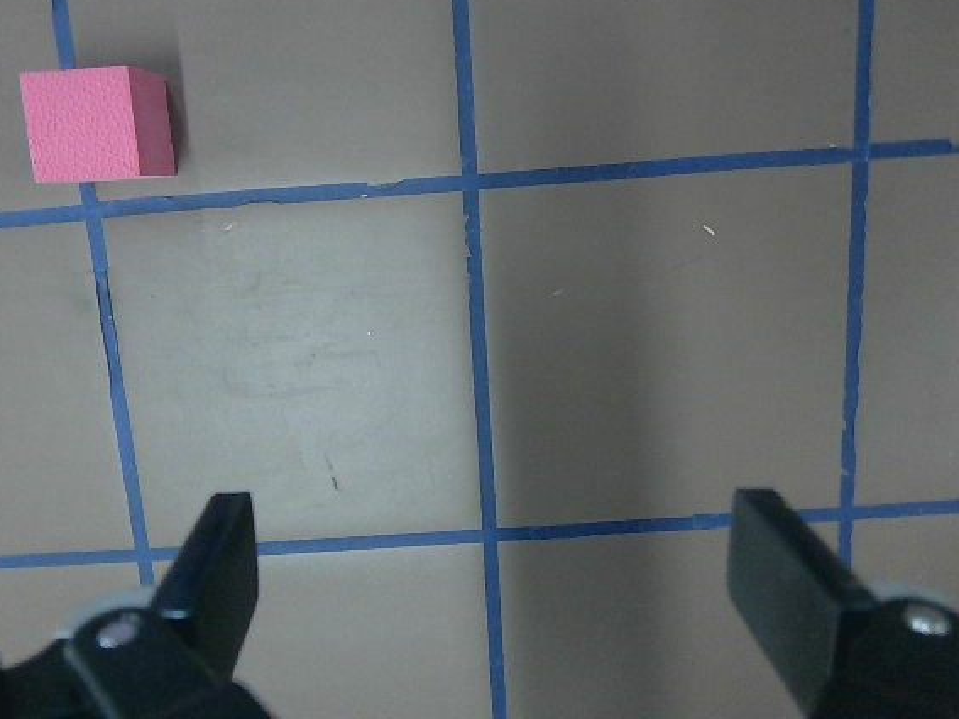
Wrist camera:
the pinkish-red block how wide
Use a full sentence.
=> The width of the pinkish-red block is 77 mm.
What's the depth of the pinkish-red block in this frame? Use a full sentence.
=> The pinkish-red block lies at roughly 432 mm from the camera.
